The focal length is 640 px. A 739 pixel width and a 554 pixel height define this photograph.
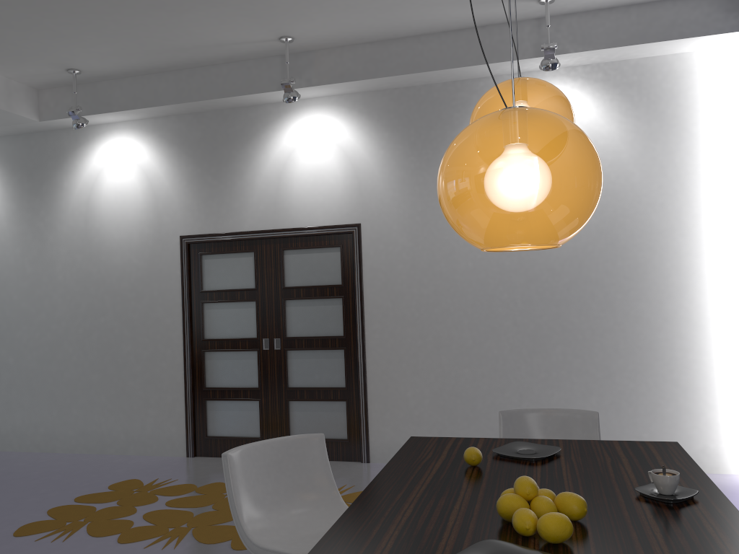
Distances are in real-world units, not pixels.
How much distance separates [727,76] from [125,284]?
545 cm

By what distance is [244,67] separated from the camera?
553 cm

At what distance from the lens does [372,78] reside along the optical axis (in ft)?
17.2

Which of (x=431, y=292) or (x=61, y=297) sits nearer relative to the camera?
(x=431, y=292)

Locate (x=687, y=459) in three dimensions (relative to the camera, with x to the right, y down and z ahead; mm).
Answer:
(1180, 677, 2376)

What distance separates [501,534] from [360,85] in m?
4.35

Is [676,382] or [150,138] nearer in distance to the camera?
[676,382]

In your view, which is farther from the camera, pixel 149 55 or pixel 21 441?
pixel 21 441

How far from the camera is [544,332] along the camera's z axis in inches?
202

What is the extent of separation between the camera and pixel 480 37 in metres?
5.00

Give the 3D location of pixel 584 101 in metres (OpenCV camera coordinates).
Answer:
(1.71, -1.39, 5.08)

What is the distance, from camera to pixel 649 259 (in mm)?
4938

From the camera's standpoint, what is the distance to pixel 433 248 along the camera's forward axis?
537 centimetres

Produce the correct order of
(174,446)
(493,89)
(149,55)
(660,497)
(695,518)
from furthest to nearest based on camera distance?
1. (174,446)
2. (149,55)
3. (493,89)
4. (660,497)
5. (695,518)

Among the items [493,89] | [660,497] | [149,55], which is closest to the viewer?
[660,497]

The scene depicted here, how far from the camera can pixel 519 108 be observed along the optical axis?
53.1 inches

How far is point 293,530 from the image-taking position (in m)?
2.67

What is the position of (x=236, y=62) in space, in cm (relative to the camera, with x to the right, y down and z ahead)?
(-115, -186, 554)

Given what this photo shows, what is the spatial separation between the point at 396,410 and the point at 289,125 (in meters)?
2.68

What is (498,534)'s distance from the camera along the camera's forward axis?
1717 mm

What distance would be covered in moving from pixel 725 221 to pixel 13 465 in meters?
6.41

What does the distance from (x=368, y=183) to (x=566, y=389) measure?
7.74 feet

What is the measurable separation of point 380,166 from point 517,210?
431 cm
